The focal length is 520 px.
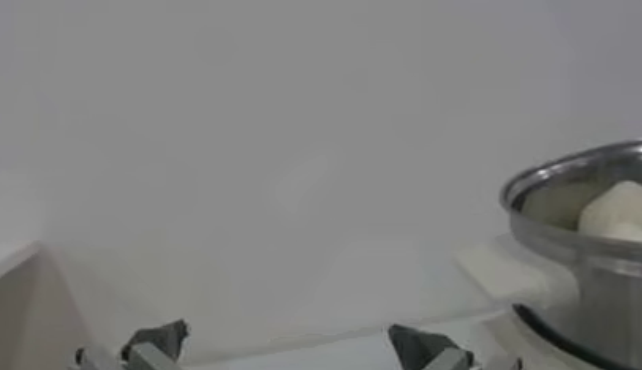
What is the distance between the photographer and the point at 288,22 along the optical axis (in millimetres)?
616

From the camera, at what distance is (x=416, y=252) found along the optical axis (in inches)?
25.79

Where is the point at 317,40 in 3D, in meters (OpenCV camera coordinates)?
(-0.006, -0.169, 0.619)

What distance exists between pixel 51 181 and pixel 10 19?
20.4 centimetres

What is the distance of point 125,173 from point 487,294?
48.3 cm

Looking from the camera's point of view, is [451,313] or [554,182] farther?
[451,313]

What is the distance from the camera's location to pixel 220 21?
2.018 ft

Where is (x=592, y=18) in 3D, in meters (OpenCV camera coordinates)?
(0.301, -0.186, 0.618)

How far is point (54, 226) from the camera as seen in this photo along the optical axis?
646mm

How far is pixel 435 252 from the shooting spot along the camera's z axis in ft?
2.150

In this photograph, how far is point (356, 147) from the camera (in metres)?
0.637

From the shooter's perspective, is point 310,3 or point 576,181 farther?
point 310,3

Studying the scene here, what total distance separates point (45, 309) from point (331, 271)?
1.278 feet

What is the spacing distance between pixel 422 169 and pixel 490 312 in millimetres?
199

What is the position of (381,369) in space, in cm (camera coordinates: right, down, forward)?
(6.7, 20.7, 58.6)

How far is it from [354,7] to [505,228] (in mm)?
319

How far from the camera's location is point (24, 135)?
2.066 ft

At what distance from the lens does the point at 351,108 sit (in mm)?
630

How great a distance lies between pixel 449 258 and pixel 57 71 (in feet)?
1.765

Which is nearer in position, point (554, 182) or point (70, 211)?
point (554, 182)

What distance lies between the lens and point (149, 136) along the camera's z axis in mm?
632
